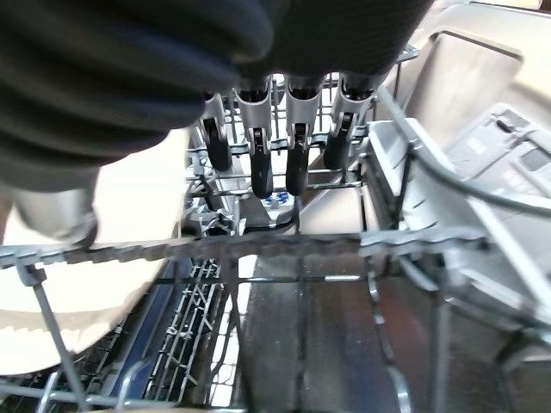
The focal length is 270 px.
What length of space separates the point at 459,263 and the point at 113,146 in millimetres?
149

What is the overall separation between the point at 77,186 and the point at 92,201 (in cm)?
2.0

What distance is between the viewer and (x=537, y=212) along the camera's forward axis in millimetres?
154

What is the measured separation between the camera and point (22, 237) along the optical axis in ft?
0.420

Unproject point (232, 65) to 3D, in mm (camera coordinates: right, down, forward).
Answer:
(-7, -35, 62)

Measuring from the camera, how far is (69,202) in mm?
96

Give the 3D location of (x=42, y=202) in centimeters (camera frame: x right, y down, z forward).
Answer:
(-7.4, -0.6, 9.2)

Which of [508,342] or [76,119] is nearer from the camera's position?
[76,119]

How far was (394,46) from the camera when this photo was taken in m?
0.069

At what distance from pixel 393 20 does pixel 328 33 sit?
1.5 cm

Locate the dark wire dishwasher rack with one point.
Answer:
[258, 245]

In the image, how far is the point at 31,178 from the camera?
0.252 feet

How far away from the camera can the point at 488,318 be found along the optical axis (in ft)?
0.474

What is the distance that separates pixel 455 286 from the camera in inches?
5.26

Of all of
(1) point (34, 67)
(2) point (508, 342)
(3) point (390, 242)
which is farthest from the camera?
(2) point (508, 342)

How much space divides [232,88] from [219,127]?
0.253 ft

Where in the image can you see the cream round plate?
(95,297)

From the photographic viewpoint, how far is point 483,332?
18.0 centimetres

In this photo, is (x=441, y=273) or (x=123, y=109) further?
(x=441, y=273)
